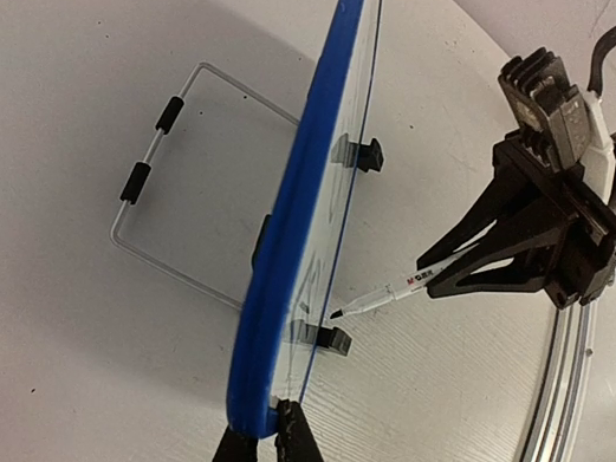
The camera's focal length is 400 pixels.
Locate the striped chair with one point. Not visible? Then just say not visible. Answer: not visible
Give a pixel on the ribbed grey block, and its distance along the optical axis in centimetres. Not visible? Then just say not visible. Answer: <552, 106>, 12.9 cm
